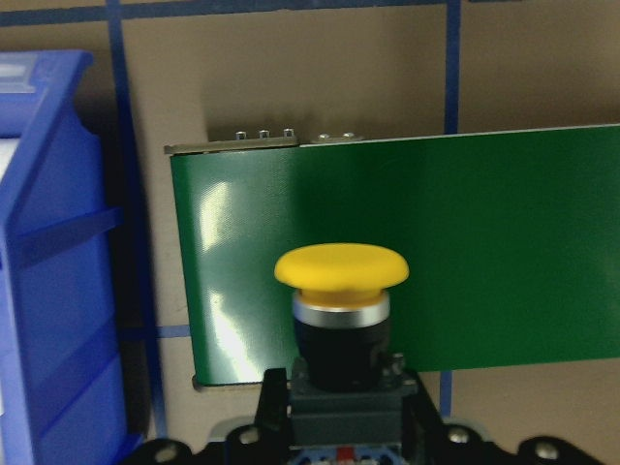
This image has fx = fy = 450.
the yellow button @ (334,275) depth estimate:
146 mm
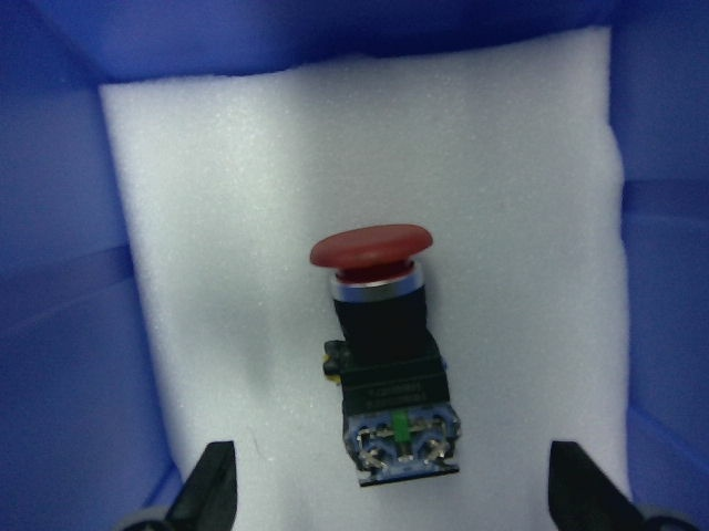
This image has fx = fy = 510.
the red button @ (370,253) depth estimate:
161 mm
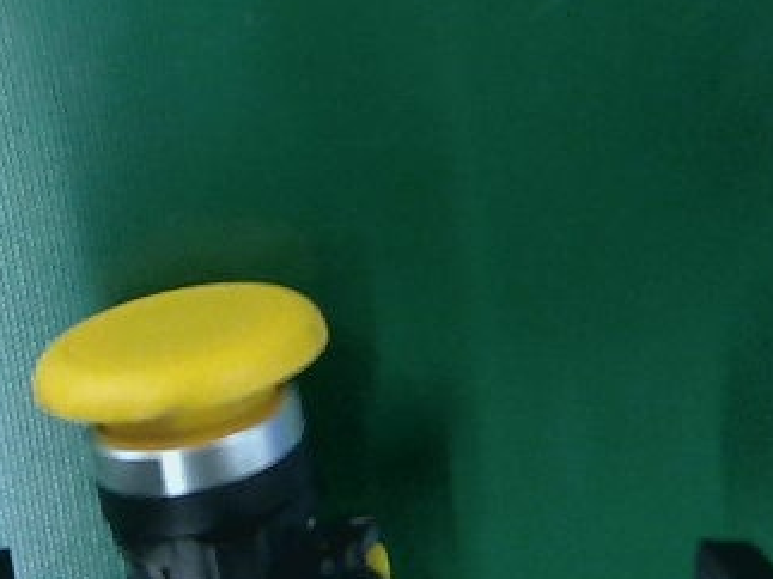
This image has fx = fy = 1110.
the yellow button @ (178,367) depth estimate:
142 mm
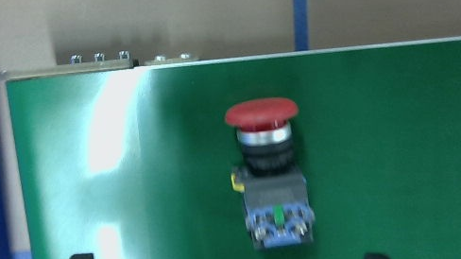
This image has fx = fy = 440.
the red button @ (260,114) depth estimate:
243 mm
